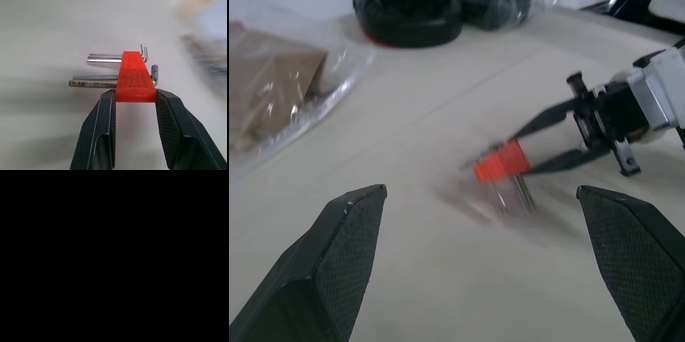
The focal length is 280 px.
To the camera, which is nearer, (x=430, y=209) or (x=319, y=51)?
(x=430, y=209)

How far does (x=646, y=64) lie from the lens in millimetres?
202

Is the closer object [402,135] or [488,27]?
[402,135]

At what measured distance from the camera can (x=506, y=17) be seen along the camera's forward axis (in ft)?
1.669

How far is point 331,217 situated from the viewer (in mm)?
69

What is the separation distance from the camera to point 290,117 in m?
0.300

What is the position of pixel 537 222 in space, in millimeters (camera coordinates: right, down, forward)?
(69, 43, 238)

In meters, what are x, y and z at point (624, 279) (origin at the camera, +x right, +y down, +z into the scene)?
(0.046, 0.029, 0.075)

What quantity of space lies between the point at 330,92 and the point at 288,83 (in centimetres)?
4.5

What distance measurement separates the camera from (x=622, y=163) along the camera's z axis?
0.700ft

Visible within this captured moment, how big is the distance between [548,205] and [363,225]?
0.203m

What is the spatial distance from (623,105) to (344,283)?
0.707 ft

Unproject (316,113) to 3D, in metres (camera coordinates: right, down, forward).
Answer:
(-0.160, -0.069, 0.321)

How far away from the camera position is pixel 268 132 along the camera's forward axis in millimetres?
290

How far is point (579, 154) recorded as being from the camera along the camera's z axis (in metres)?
0.225

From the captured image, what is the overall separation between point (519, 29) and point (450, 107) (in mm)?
326

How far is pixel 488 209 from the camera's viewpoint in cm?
24.8

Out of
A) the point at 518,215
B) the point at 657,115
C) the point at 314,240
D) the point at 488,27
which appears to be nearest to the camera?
the point at 314,240

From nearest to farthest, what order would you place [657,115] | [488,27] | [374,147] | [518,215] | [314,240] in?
[314,240] < [657,115] < [518,215] < [374,147] < [488,27]

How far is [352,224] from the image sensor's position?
72 mm

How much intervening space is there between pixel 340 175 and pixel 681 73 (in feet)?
0.939

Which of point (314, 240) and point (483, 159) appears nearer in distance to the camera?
point (314, 240)

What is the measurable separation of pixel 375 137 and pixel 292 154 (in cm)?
8.5
